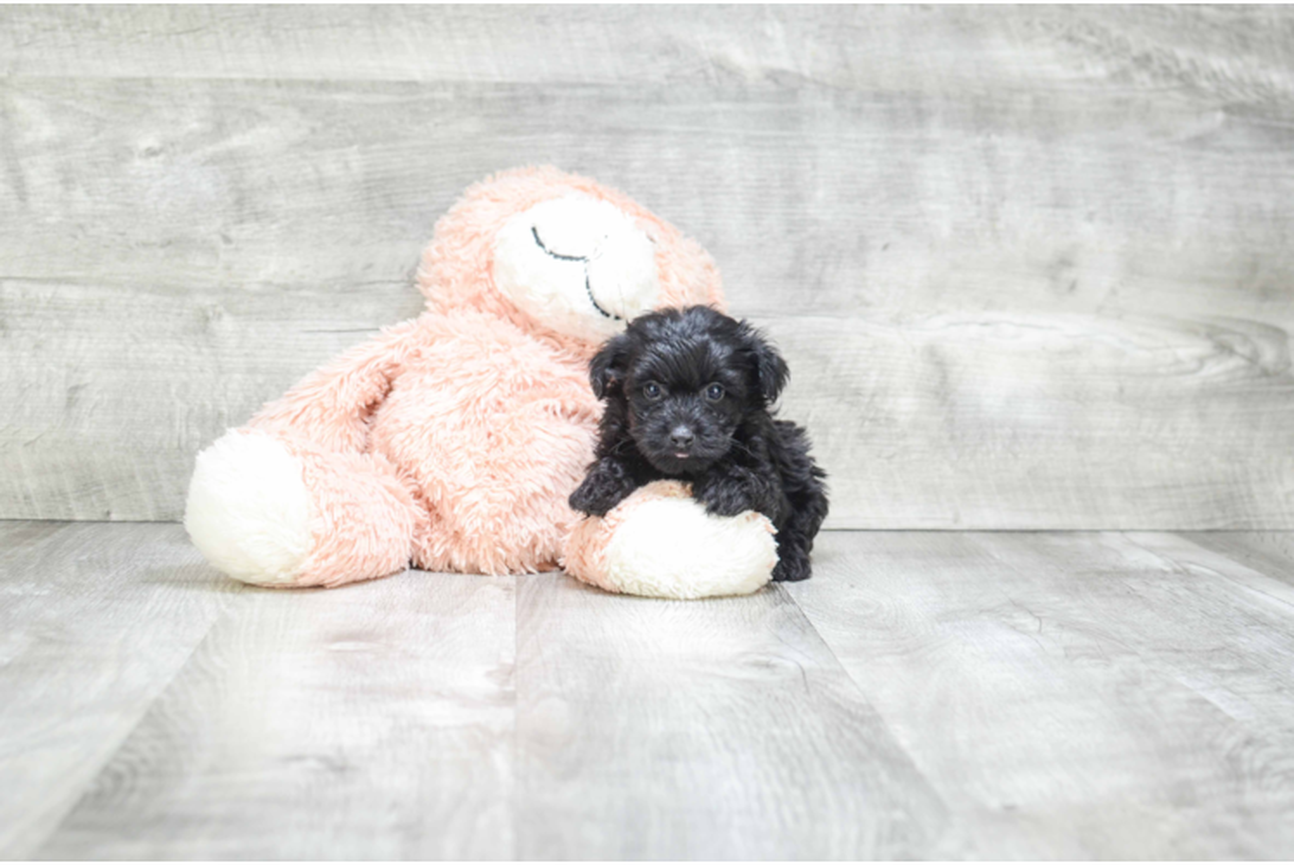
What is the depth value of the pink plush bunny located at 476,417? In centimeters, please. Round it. Maybe 118 cm.
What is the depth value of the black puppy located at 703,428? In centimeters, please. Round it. Maybe 106 cm.
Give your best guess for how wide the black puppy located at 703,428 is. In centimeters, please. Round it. Around 14 cm across.
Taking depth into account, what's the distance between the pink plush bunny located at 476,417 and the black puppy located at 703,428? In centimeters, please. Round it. ~19 cm
